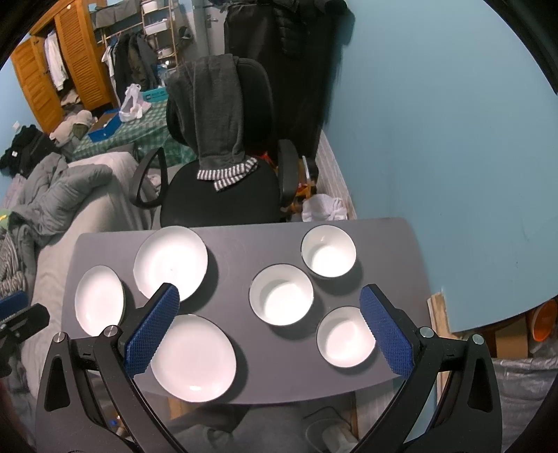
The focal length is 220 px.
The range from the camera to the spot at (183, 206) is 75.9cm.
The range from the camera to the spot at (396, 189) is 53.0cm.
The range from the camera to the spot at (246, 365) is 32.9cm.
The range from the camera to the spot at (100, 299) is 36.2cm.
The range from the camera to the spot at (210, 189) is 80.1cm.
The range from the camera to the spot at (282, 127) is 104.9cm.
